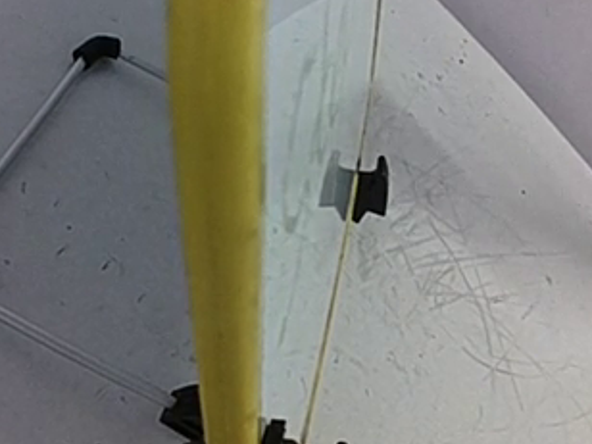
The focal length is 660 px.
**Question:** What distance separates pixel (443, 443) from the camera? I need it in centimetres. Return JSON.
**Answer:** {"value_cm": 30.0}

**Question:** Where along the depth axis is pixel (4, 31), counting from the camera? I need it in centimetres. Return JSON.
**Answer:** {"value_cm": 27.4}

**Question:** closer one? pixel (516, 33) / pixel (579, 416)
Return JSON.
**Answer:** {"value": "pixel (579, 416)"}

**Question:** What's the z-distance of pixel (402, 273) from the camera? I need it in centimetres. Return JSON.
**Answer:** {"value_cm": 34.9}

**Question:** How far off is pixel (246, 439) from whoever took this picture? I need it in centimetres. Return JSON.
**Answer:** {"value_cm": 6.9}

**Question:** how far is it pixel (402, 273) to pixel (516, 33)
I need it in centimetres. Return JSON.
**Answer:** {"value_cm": 37.7}

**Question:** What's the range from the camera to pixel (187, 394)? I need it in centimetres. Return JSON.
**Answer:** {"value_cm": 23.7}

